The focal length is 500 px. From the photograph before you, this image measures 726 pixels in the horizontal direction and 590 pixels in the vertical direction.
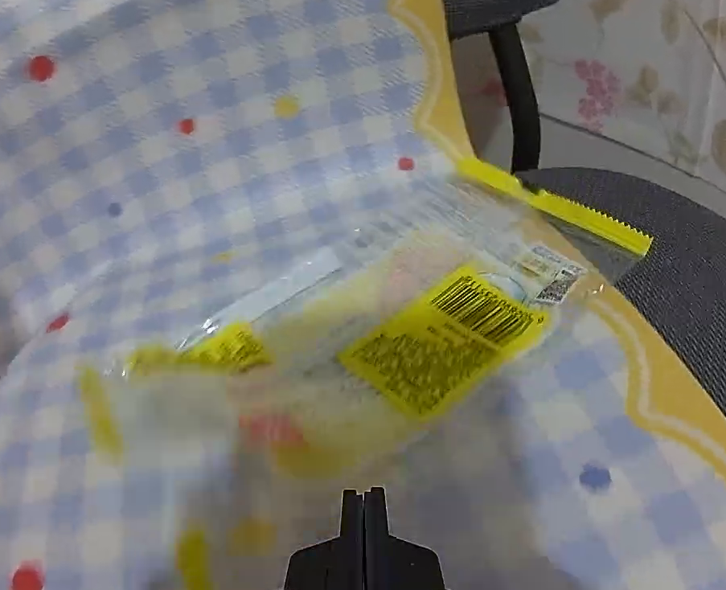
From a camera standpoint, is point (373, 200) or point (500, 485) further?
point (373, 200)

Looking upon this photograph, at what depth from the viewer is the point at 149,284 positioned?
243mm

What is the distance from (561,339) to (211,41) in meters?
0.221

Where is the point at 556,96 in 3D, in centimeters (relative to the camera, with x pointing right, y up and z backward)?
(18.2, 19.7, -42.5)

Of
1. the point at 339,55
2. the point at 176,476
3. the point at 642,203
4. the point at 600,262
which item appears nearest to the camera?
the point at 176,476

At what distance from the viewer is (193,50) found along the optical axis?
9.06 inches

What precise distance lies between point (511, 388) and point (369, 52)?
0.199 m

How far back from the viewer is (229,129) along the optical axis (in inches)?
10.37

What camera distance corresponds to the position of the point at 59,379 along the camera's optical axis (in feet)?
0.623

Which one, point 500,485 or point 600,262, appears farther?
point 600,262

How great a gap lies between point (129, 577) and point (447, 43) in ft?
0.958

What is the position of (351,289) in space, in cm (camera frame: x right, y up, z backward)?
(-0.5, 0.2, -20.6)

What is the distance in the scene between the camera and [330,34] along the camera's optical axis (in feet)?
0.800

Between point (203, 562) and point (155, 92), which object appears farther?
point (155, 92)

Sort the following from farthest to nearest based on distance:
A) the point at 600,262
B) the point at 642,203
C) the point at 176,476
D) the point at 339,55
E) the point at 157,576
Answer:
1. the point at 339,55
2. the point at 642,203
3. the point at 600,262
4. the point at 176,476
5. the point at 157,576

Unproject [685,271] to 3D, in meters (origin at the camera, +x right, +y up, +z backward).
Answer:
(0.134, 0.016, -0.177)

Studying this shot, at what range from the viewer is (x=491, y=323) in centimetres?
17.8

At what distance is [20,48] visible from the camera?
7.63 inches

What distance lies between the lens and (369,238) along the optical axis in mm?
236

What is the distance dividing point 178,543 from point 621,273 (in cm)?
18.8

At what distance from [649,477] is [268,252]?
0.645 ft

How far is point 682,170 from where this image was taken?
0.349 m
